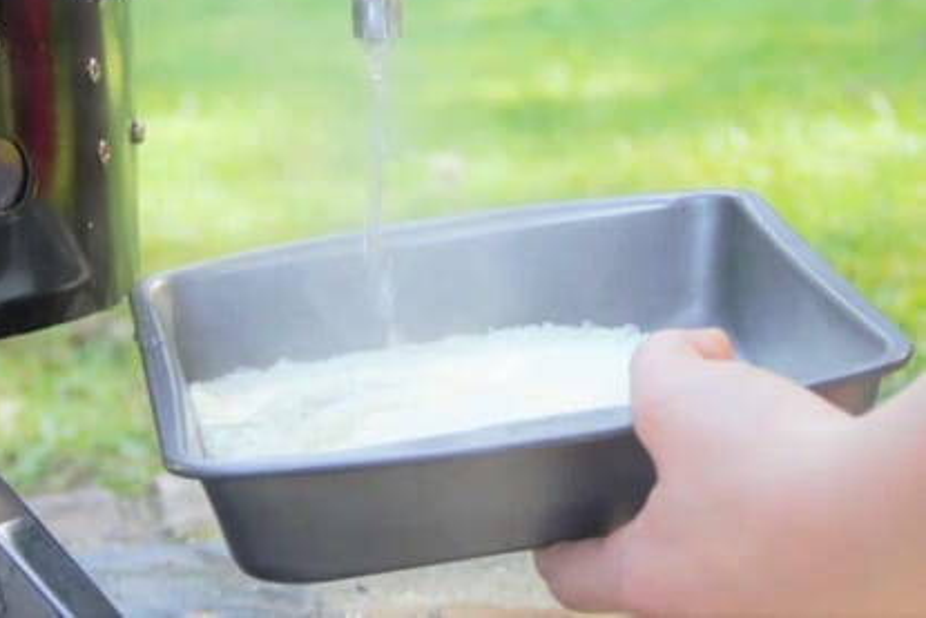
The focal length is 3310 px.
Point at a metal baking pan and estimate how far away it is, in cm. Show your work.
Pixel: (487, 293)
Opposite edges: (166, 440), (855, 293)
Apparent size = √((855 − 166)² + (440 − 293)²) = 705 px
Real size ≈ 24.0 cm
Depth = focal length × real size / apparent size = 3310 × 24.0 / 705 = 112.7 cm
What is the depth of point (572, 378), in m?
1.11
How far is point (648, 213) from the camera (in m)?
1.18
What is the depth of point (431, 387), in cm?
110.7
